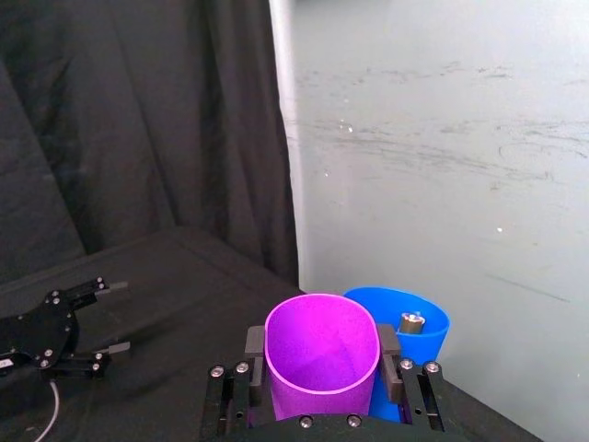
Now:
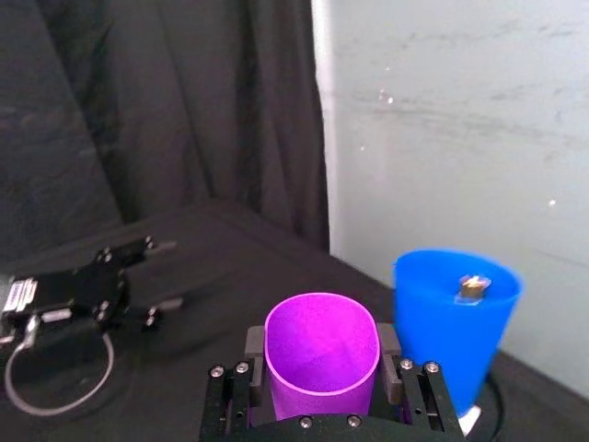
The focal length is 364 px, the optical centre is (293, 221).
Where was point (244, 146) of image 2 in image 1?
[210, 174]
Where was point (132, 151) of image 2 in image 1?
[94, 181]
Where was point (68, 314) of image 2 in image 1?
[10, 363]
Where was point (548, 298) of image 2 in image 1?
[502, 320]
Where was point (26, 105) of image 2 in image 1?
out of view
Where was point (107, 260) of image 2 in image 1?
[55, 303]
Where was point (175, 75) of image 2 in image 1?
[138, 105]
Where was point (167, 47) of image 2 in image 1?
[130, 79]
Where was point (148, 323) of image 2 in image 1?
[94, 369]
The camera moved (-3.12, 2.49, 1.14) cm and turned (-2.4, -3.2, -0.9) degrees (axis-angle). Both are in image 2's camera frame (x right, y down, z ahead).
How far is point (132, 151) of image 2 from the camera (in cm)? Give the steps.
In image 1: (94, 181)
Lens distortion: small
Without the rotation = (94, 181) rotated by (2.4, 3.2, 0.9) degrees = (119, 164)
Disparity in x = 119 - 132 = -13 px
Pixels from centre = 119 - 293 = -174 px
Depth = (focal length × move right - pixels from centre × move ahead) / disparity = (364 × (-3.12) - (-174) × 1.14) / (-13) = (-1135.68 - (-198.36)) / (-13) = -937.32 / (-13) = 72.1 cm
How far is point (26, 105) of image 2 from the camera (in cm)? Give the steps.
In image 1: out of view, so can't triangulate
Depth ≈ 60.7 cm
